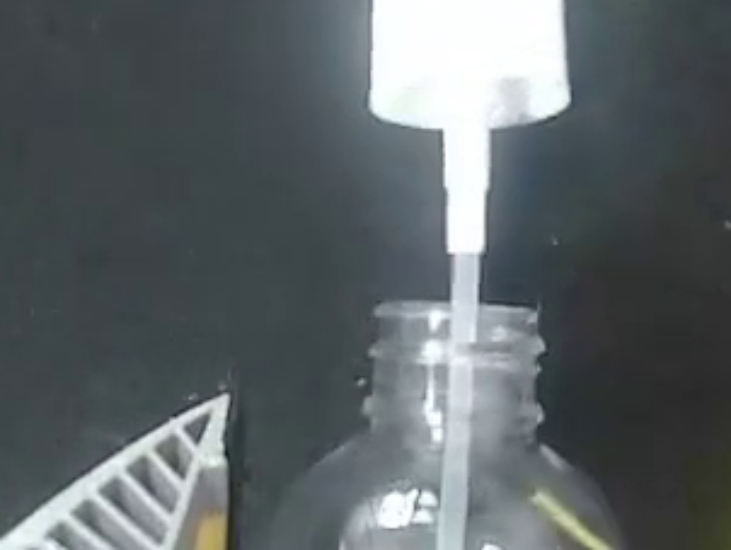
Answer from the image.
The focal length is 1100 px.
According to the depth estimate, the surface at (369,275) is 15 centimeters from the camera.
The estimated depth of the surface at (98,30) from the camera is 16 centimeters.
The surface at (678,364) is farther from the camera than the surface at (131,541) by 3 centimeters.
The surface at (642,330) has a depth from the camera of 14 centimeters.
